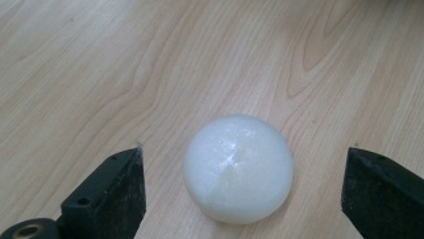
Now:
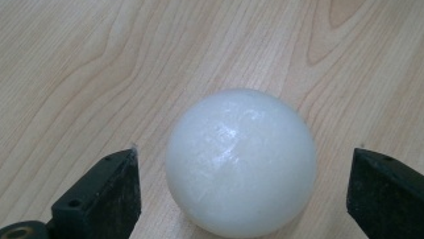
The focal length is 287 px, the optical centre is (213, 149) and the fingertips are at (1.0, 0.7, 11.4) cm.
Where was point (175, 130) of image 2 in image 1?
[190, 144]
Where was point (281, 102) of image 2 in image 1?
[268, 124]
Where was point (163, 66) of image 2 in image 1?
[177, 99]
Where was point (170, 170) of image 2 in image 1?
[187, 173]
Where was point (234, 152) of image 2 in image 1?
[234, 158]
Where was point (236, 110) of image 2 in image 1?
[234, 129]
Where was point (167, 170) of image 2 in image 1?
[185, 174]
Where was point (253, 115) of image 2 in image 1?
[247, 133]
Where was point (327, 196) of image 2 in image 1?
[304, 195]
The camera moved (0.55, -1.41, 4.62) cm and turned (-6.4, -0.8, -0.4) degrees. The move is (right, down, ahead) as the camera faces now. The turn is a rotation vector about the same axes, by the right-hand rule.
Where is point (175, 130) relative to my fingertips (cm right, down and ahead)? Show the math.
In image 1: (190, 144)
Lens distortion: small
Without the rotation = (190, 144) rotated by (6.4, 0.8, 0.4) degrees = (194, 112)
Disparity in x = 194 - 175 = 19 px
Pixels from centre = 194 - 213 = -19 px
Depth = (focal length × move right - pixels from centre × move ahead) / disparity = (287 × 0.55 - (-19) × 4.62) / 19 = (157.85 - (-87.78)) / 19 = 245.63 / 19 = 12.9 cm
Right of the camera = (x - centre x) × depth / focal length = (175 - 213) × 12.9 / 287 = -1.7 cm
Down from the camera = (y - centre y) × depth / focal length = (130 - 149) × 12.9 / 287 = -0.9 cm
Offset = (right, down, depth) - fingertips = (-1.7, -0.9, 12.9) - (1.0, 0.7, 11.4) = (-2.7, -1.6, 1.5) cm
Between the fingers? no
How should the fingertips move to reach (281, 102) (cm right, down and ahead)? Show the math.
In image 1: (268, 124)
Lens distortion: small, but the point shifts too little to triangulate reliably
Estimated depth ≈ 12.5 cm
Right of the camera = (x - centre x) × depth / focal length = (281 - 213) × 12.5 / 287 = 3.0 cm
Down from the camera = (y - centre y) × depth / focal length = (102 - 149) × 12.5 / 287 = -2.0 cm
Offset = (right, down, depth) - fingertips = (3.0, -2.0, 12.5) - (1.0, 0.7, 11.4) = (2.0, -2.7, 1.1) cm
Between the fingers? no
